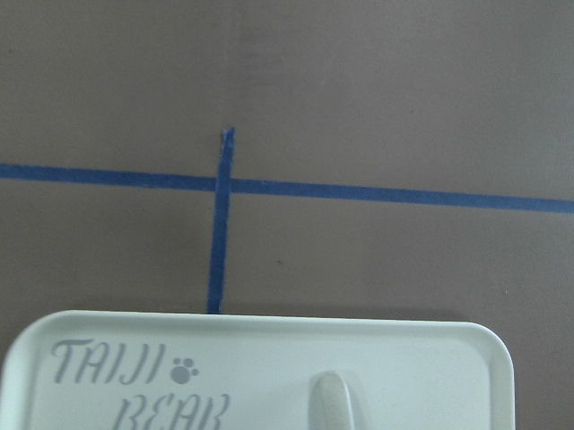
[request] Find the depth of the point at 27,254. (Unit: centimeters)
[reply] approx. 25.3 centimeters
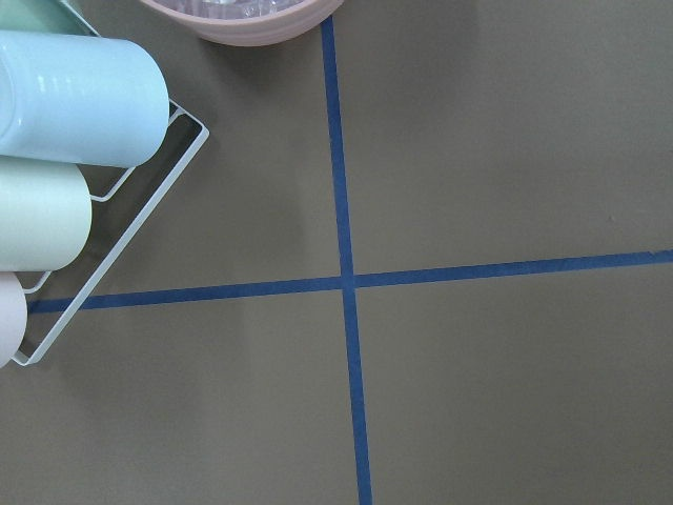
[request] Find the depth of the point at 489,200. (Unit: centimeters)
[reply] approx. 37.7 centimeters
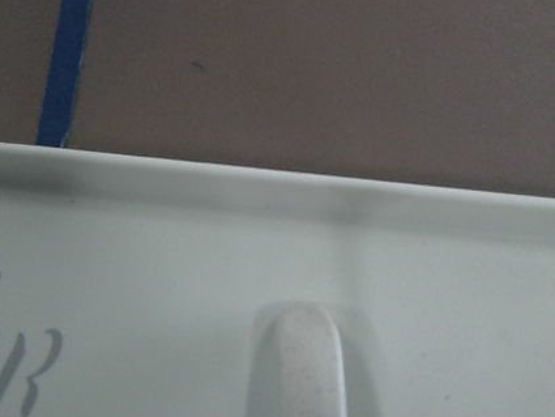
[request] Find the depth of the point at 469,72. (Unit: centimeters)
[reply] approx. 18.6 centimeters
